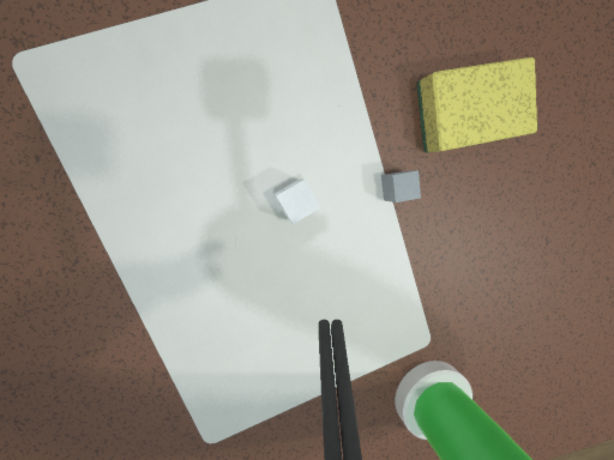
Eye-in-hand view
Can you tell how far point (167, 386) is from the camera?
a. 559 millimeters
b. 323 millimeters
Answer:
b. 323 millimeters
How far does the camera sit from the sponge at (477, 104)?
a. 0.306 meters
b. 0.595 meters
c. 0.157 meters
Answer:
a. 0.306 meters
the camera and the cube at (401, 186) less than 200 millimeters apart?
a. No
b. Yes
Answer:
a. No
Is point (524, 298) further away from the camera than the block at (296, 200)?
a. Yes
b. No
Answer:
a. Yes
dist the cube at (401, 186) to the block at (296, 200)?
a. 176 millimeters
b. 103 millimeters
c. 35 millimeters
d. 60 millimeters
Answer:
b. 103 millimeters
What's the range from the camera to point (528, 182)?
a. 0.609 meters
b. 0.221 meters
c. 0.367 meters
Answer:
c. 0.367 meters
